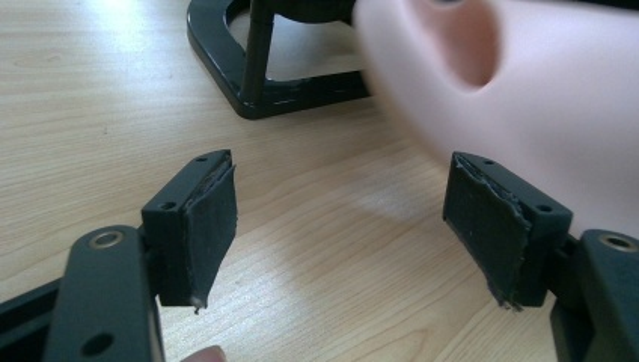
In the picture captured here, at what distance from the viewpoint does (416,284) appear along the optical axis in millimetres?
203

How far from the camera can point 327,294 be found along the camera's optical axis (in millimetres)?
183

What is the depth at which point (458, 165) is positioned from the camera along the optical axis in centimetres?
10.1

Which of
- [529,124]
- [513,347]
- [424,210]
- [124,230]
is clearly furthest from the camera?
[424,210]

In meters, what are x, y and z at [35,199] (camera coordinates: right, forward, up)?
(-0.152, 0.174, -0.010)

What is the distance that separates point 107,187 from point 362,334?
0.549 feet

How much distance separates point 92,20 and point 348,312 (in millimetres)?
325

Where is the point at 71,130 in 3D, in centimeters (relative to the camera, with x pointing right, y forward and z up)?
(-15.9, 20.9, 3.2)

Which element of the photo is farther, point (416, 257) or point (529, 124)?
point (416, 257)

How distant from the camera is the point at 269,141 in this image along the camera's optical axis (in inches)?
9.87

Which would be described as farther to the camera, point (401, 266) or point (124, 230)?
point (401, 266)

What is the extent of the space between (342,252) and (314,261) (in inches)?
0.80

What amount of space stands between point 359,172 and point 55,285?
0.209 m

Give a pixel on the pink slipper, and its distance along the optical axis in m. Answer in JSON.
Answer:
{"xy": [543, 97], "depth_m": 0.146}

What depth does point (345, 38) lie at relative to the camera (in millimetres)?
404

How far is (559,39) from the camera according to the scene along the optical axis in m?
0.152

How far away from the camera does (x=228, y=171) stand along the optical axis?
0.100m

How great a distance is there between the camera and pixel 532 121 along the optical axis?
0.480 ft
